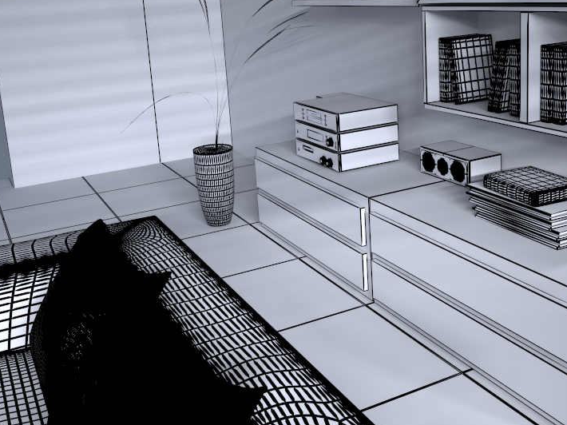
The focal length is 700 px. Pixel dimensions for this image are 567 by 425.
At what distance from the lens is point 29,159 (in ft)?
16.5

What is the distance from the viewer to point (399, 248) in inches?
104

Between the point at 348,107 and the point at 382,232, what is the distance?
0.74 m

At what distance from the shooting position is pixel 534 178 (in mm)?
2384

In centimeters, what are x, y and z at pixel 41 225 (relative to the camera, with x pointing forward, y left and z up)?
(421, 142, -7)

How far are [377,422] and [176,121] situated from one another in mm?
3665

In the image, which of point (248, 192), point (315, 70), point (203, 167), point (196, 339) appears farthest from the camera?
point (248, 192)

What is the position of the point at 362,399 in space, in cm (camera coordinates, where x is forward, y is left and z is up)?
(232, -25, -59)

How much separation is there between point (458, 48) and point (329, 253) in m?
1.08

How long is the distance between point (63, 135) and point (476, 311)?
366 cm

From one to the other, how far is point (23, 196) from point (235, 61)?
180 centimetres

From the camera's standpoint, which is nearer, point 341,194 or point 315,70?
point 341,194

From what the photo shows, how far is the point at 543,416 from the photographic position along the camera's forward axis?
2.17m

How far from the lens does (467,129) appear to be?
3.03 metres

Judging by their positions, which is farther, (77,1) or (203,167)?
(77,1)

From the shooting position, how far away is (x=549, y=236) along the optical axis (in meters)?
2.21

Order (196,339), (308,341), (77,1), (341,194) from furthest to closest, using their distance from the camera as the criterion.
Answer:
(77,1)
(341,194)
(308,341)
(196,339)

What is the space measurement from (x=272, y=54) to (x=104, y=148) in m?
1.51

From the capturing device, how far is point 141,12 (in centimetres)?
509

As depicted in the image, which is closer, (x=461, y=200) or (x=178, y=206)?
(x=461, y=200)

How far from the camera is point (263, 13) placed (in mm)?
4659

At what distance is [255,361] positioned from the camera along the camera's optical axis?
1494mm

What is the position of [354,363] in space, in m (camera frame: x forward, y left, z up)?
(2.53, -0.25, -0.52)
